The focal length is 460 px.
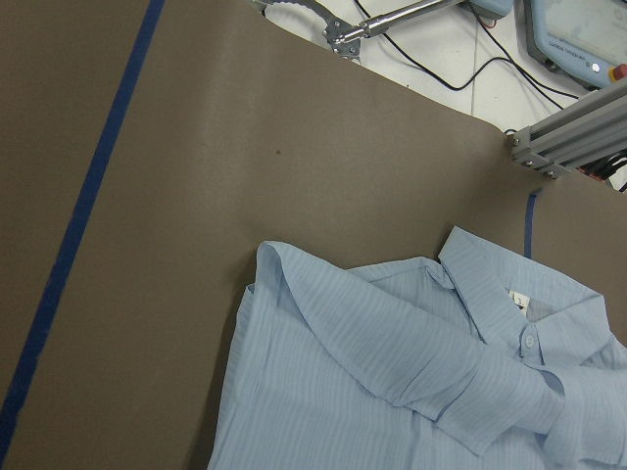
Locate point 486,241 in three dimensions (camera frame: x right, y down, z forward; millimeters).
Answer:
(166, 4, 439)

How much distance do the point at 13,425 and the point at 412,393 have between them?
0.894ft

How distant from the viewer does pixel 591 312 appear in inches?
18.44

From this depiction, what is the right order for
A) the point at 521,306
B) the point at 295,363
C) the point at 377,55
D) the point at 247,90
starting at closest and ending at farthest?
1. the point at 295,363
2. the point at 247,90
3. the point at 521,306
4. the point at 377,55

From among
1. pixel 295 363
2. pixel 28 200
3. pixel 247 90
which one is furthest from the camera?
pixel 247 90

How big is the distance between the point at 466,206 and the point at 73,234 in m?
0.337

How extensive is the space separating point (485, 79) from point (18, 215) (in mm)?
615

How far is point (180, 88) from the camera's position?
343 mm

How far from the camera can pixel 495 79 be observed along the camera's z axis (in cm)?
67.0

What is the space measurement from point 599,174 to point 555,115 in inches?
10.39

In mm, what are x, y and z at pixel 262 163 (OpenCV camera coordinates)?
(-41, -59, 358)

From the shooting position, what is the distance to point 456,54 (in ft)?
2.124

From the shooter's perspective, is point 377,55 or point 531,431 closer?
point 531,431

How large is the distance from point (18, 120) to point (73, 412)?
18.6 cm

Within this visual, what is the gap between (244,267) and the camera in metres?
0.333

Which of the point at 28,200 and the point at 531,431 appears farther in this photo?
the point at 531,431

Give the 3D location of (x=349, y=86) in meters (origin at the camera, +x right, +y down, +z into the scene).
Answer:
(0.032, -0.137, 0.413)

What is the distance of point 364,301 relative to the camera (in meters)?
0.364

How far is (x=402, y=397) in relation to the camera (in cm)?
36.1

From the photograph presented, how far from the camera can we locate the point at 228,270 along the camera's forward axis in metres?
0.328

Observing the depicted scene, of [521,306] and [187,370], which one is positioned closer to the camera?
[187,370]

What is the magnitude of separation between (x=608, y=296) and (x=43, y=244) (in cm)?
54.3

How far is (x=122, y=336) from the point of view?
288mm
